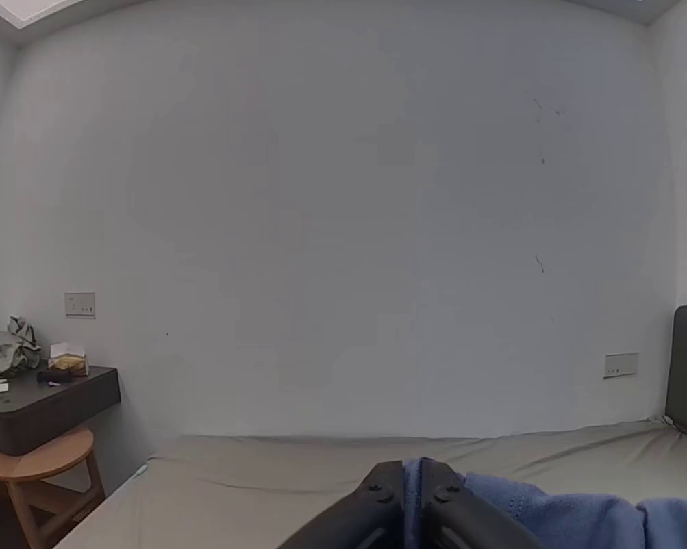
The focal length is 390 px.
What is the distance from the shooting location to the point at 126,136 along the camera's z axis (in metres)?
1.395

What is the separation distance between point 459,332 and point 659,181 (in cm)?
108.7

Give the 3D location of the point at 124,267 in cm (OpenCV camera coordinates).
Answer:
(-86.0, -3.8, 139.0)

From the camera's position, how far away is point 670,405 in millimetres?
1146

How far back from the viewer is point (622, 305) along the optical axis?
1.236 meters

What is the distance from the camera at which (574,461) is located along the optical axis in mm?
996

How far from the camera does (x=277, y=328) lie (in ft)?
4.392

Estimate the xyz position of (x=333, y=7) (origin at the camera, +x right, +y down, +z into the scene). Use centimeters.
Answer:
(-8.1, -106.7, 133.6)

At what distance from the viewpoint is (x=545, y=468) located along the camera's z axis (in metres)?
0.986

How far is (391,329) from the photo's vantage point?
4.287 ft

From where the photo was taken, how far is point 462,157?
1.292 metres

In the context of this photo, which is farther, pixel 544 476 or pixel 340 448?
pixel 340 448

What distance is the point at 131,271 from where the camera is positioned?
4.548ft

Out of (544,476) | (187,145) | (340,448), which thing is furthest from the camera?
(187,145)

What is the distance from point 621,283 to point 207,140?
166.8cm

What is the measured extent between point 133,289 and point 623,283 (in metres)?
1.891

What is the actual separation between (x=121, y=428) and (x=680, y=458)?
211.5cm

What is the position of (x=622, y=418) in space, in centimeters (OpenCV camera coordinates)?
(111.9, 58.8, 122.8)

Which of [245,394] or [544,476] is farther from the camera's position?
[245,394]

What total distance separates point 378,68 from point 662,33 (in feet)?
4.429

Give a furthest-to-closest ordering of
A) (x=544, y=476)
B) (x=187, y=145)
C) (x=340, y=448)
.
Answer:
(x=187, y=145)
(x=340, y=448)
(x=544, y=476)

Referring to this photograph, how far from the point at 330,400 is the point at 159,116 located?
1268 millimetres

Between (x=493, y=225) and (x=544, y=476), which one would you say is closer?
(x=544, y=476)
